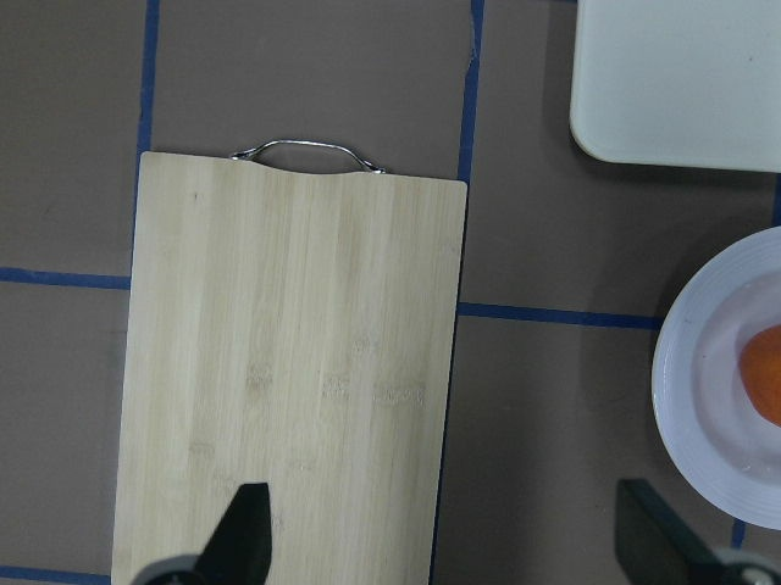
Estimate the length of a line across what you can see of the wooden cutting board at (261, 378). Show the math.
True size ~ 23.9 cm
Opposite edges: (126, 367), (446, 395)
Apparent size = sqrt((446 - 126)**2 + (395 - 367)**2) = 321 px
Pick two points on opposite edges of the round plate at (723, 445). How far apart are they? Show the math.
True size ~ 18.0 cm
Opposite edges: (716, 257), (716, 505)
Apparent size = 505 - 257 = 248 px
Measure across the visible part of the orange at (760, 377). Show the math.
True size ~ 5.8 cm
Opposite edges: (760, 333), (760, 413)
Apparent size = 413 - 333 = 80 px
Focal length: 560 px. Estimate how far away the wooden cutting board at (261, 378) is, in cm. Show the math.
Distance = focal length * true size / apparent size = 560 * 23.9 / 321 = 41.7 cm
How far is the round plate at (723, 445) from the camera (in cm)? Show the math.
Distance = focal length * true size / apparent size = 560 * 18.0 / 248 = 40.6 cm
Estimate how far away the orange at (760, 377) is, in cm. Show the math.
Distance = focal length * true size / apparent size = 560 * 5.8 / 80 = 40.6 cm
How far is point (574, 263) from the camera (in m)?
0.421
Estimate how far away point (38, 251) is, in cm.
42.4
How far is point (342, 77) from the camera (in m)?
0.415
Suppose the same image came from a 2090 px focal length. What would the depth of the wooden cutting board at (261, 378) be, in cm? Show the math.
Distance = focal length * true size / apparent size = 2090 * 23.9 / 321 = 155.6 cm
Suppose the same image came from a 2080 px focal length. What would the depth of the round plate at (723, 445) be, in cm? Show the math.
Distance = focal length * true size / apparent size = 2080 * 18.0 / 248 = 151.0 cm
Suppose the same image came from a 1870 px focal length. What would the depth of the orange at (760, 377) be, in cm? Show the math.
Distance = focal length * true size / apparent size = 1870 * 5.8 / 80 = 135.6 cm
